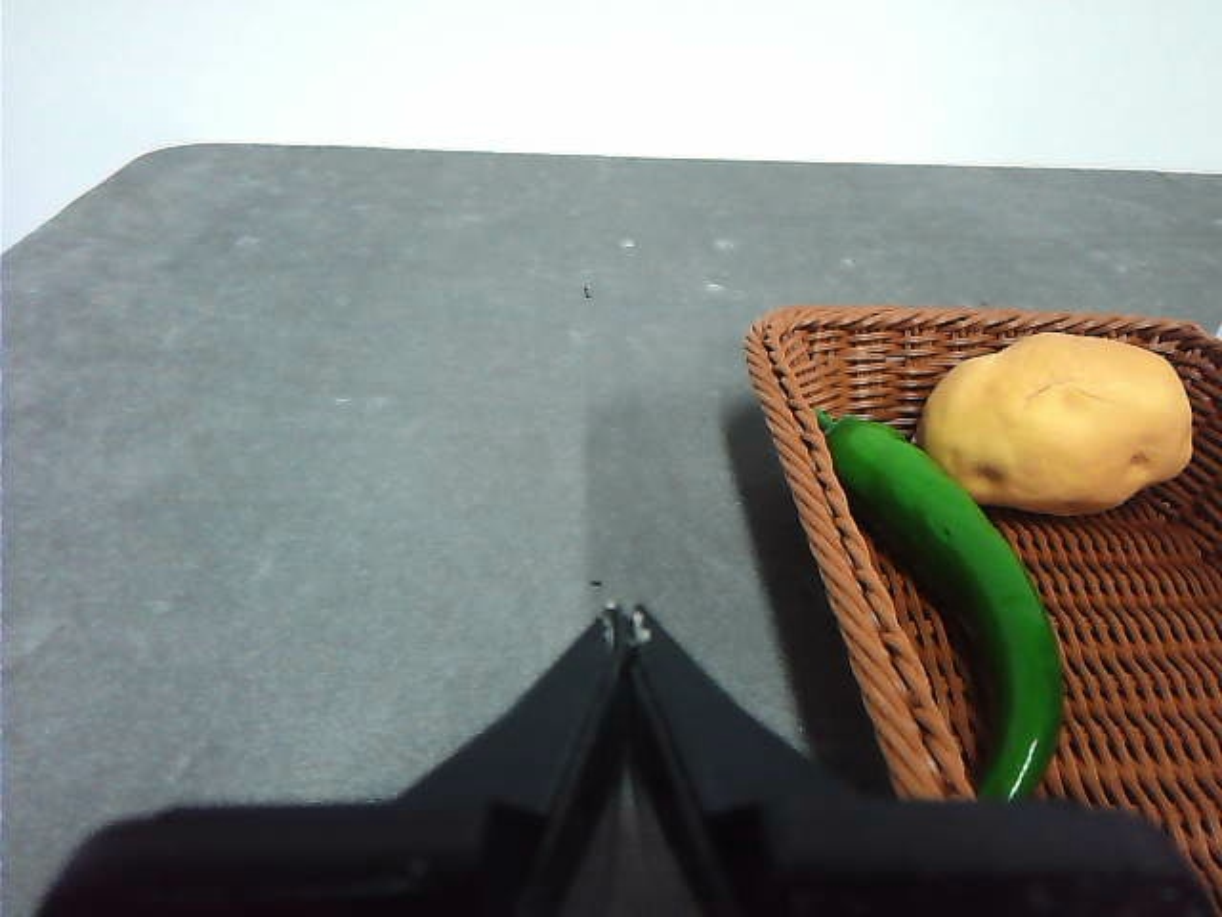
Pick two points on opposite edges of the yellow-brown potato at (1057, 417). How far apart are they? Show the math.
Physical size ≈ 6.4 cm
Edges: (1046, 511), (1067, 335)
Size in the image = sqrt((1067 - 1046)^2 + (511 - 335)^2) = 177 px
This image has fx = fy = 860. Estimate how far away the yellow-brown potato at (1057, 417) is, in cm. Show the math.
Distance from the camera = focal length * physical size / size in the image = 860 * 6.4 / 177 = 31.1 cm
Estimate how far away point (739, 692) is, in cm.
26.6
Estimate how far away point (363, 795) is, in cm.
23.1
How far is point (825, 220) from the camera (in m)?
0.63
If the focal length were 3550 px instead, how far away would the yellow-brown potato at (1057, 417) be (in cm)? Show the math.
Distance from the camera = focal length * physical size / size in the image = 3550 * 6.4 / 177 = 128.4 cm
